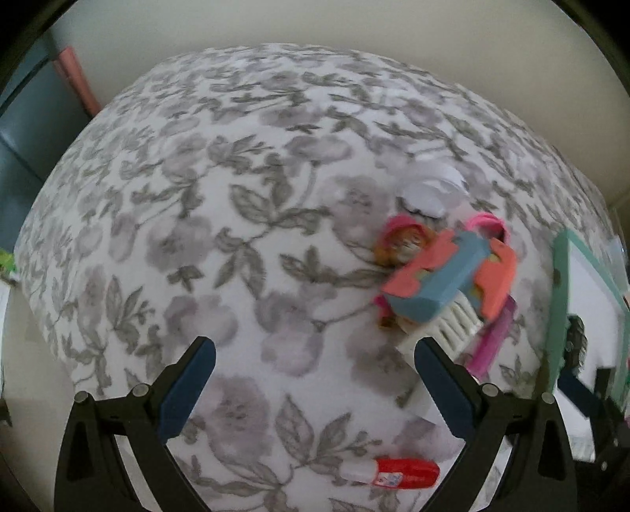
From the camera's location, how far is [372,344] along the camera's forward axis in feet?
0.548

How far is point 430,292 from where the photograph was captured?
11.6 cm

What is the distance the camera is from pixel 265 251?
0.628 feet

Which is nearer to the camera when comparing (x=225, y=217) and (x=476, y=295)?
(x=476, y=295)

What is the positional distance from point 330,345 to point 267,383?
0.174ft

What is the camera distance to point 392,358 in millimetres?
163

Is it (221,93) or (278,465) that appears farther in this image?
(221,93)

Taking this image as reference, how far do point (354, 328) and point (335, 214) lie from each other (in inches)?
3.75

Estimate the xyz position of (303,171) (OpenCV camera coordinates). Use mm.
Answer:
(-10, -95, 218)

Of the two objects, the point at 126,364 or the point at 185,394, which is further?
the point at 126,364

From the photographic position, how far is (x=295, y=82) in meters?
0.280

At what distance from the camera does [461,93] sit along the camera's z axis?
0.928ft

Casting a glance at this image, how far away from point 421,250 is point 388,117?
0.199 metres

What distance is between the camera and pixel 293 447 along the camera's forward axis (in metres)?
0.142

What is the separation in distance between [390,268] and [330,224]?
0.060 meters

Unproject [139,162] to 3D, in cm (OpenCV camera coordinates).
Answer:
(-23.3, -14.5, 23.8)

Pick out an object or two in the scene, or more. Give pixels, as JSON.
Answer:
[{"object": "dark blue cabinet", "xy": [20, 130]}]

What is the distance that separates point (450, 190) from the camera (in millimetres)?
171
